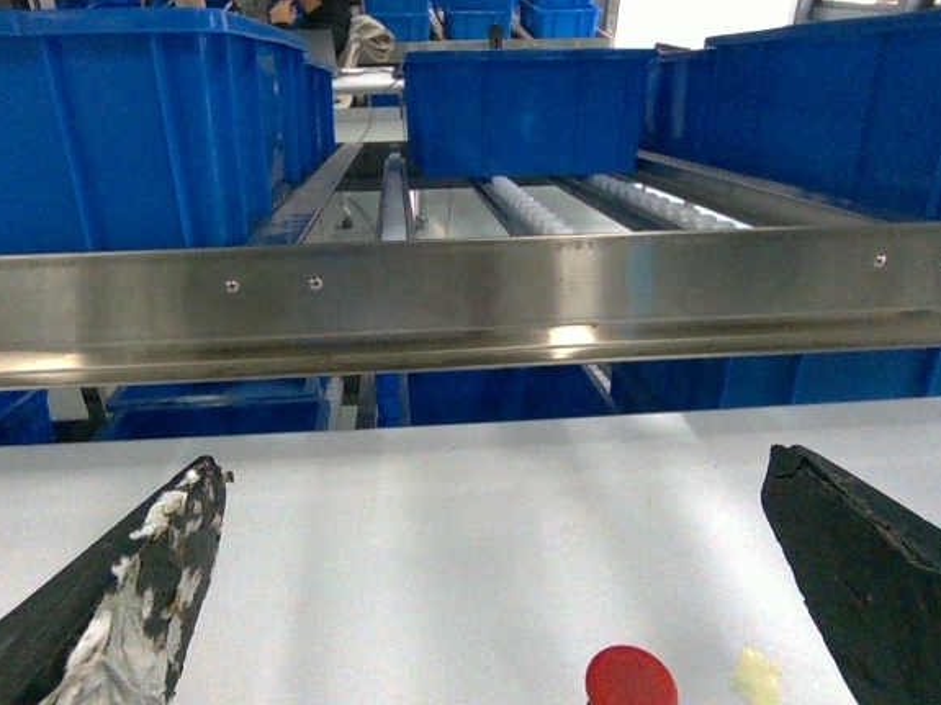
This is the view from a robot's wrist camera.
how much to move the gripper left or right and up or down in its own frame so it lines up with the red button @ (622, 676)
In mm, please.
66 to the right and 201 down

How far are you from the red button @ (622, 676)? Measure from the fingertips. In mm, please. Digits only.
230

